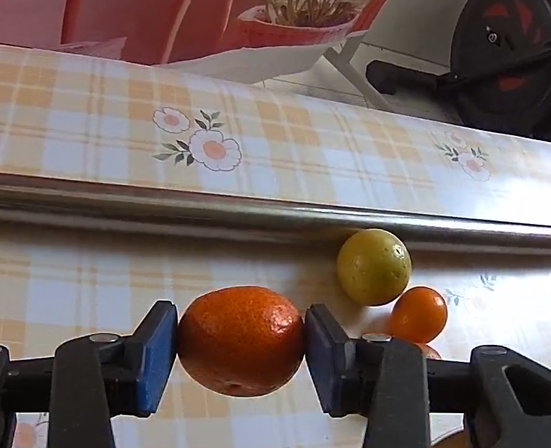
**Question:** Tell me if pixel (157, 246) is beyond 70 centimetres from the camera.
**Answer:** no

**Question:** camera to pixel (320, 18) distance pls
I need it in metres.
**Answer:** 1.015 metres or so.

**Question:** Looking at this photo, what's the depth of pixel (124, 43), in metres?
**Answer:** The depth is 0.743 metres.

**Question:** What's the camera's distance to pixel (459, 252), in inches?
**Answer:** The camera is 15.9 inches from pixel (459, 252).

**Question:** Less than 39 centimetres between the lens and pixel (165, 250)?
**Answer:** yes

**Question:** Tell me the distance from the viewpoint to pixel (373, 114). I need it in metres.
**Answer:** Its depth is about 0.486 metres.

